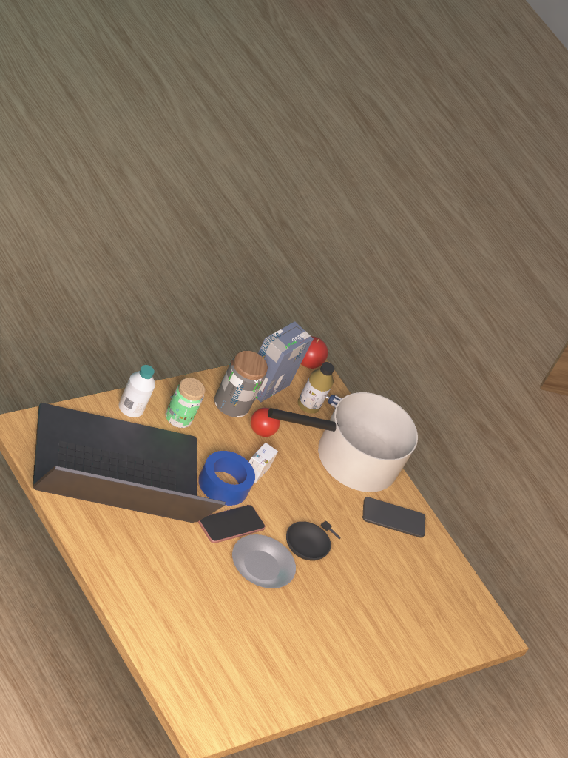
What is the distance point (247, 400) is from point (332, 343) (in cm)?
152.2

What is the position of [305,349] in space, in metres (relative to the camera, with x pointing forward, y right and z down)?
(5.127, 0.048, -0.068)

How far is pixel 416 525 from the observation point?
5.05 metres

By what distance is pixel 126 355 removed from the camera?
6.23 meters

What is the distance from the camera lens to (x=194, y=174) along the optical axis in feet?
22.50

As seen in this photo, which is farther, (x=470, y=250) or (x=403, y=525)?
(x=470, y=250)

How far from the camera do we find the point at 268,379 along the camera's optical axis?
5111 mm

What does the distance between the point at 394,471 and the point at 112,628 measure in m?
0.82

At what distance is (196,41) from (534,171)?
1.19 meters

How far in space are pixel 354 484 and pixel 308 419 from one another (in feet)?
0.64

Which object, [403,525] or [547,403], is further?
[547,403]

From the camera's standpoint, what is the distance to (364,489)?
16.649 ft

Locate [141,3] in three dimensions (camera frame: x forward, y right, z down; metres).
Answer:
(7.348, -0.462, -1.219)

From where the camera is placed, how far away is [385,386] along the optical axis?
21.346ft

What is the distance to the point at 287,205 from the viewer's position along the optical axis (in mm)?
6907

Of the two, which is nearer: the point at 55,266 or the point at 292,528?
the point at 292,528

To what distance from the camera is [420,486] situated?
20.599 feet
